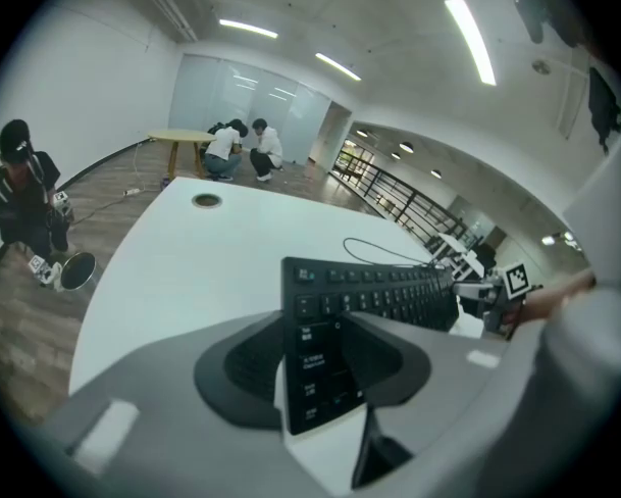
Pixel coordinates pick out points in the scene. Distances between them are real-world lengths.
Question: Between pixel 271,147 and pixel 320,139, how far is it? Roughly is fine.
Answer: About 3.8 metres

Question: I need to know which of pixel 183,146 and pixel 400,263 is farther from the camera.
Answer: Pixel 183,146

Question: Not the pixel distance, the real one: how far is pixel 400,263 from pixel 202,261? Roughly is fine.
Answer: About 0.4 metres

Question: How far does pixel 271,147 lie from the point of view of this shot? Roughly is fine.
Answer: About 1.9 metres

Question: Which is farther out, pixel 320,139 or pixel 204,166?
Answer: Pixel 320,139

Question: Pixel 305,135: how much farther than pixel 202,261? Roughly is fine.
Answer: About 3.4 metres

